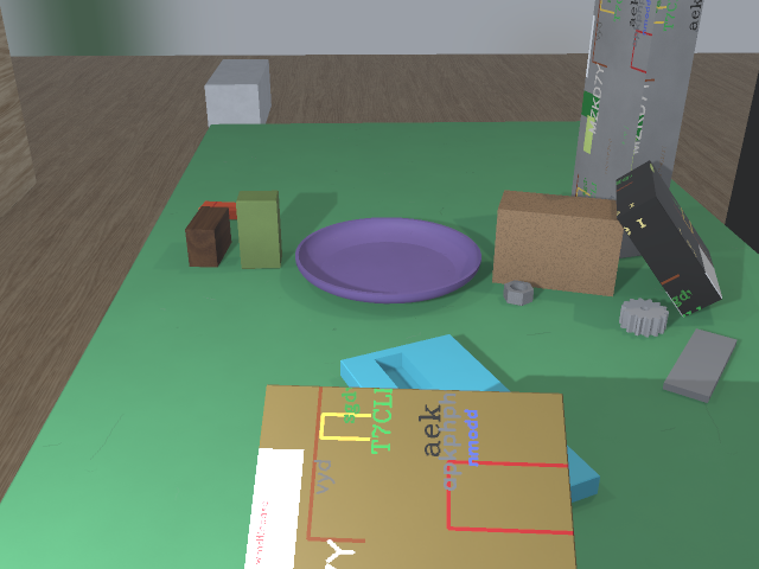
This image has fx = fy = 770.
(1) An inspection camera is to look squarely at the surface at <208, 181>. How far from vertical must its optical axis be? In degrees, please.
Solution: approx. 0 deg
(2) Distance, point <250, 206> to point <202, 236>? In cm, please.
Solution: approx. 5 centimeters
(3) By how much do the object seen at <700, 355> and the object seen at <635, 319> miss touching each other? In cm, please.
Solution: approx. 2 centimeters
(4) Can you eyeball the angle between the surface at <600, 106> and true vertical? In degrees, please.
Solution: approx. 0 deg
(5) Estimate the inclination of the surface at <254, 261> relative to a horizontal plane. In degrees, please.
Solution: approx. 89 deg
